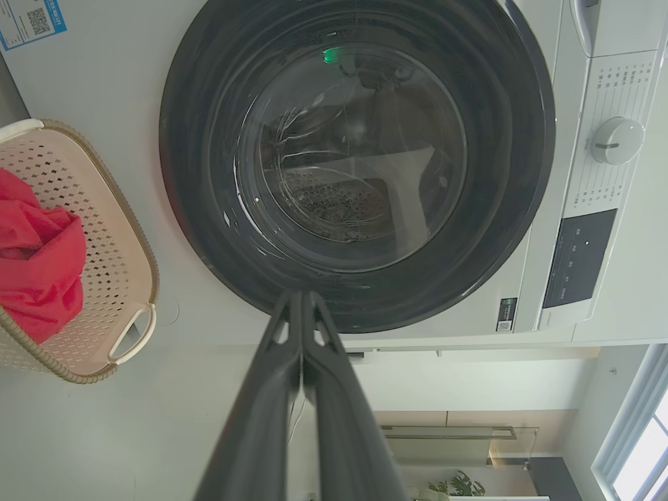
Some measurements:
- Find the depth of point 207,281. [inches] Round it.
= 20
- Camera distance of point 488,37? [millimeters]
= 333
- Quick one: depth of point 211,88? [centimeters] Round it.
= 36
